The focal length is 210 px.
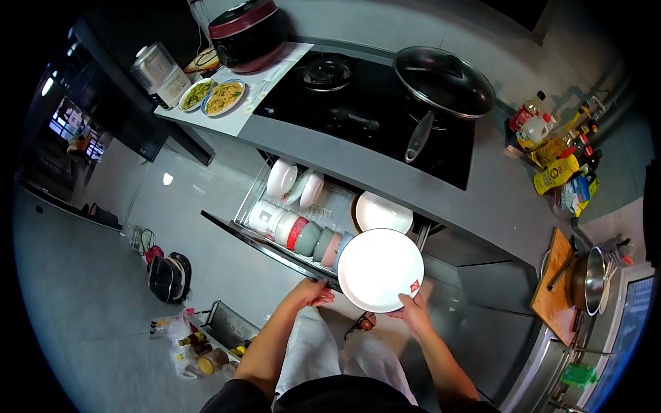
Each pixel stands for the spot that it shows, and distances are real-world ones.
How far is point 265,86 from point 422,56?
58.6cm

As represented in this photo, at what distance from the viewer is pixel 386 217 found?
2.526ft

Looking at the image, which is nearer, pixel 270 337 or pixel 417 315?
pixel 270 337

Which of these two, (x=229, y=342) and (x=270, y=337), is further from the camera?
(x=229, y=342)

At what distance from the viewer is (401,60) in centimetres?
48.1

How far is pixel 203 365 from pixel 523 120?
67.25 inches

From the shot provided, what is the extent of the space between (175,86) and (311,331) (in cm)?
125.4

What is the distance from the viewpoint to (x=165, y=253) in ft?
4.30

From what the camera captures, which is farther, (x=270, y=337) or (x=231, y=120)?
(x=231, y=120)

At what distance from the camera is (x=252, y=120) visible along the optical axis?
0.65 meters

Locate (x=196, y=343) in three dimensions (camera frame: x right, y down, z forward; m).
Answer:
(-0.749, 0.682, 0.776)

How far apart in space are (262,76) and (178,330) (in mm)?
1273

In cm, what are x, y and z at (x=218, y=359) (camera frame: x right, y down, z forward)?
(-62.2, 75.6, 77.9)

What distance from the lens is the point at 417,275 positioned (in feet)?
1.53

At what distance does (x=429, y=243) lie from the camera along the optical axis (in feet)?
4.00

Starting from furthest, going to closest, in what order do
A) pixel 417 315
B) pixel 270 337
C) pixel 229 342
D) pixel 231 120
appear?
pixel 229 342, pixel 231 120, pixel 417 315, pixel 270 337

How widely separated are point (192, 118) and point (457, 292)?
1752 millimetres

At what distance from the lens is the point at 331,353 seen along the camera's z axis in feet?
1.62

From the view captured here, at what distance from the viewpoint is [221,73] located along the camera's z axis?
76.6 cm

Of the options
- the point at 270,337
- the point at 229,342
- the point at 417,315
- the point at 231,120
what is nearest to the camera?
the point at 270,337

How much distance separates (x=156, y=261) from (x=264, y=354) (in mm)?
1500

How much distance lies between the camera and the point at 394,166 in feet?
1.87

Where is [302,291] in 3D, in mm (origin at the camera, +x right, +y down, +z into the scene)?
(-83, 182, 472)
